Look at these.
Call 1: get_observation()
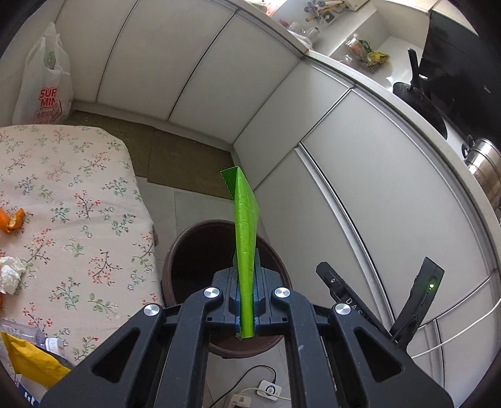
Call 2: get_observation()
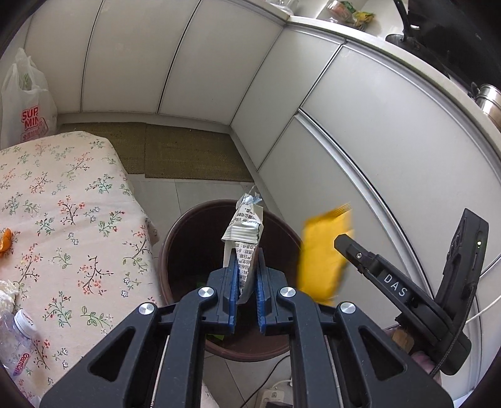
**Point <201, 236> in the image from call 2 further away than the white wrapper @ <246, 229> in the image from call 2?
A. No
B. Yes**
B. Yes

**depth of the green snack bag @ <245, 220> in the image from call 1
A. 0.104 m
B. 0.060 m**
A. 0.104 m

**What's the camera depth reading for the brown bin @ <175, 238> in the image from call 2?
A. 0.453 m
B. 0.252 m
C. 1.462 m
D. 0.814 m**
B. 0.252 m

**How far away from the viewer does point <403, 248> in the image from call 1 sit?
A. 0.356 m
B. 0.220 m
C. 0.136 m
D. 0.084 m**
A. 0.356 m

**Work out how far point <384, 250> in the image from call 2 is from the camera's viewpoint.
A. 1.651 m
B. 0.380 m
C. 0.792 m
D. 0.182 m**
B. 0.380 m

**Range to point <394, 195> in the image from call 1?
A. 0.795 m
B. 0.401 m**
B. 0.401 m

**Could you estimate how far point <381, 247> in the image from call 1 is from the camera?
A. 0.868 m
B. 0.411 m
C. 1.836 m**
B. 0.411 m

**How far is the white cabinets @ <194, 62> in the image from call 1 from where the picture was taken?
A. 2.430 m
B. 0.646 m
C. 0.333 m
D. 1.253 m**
B. 0.646 m

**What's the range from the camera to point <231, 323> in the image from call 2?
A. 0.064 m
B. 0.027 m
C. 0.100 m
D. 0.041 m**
A. 0.064 m

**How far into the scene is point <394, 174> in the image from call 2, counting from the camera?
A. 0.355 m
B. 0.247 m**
A. 0.355 m

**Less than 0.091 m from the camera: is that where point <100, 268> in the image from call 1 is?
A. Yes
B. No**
B. No

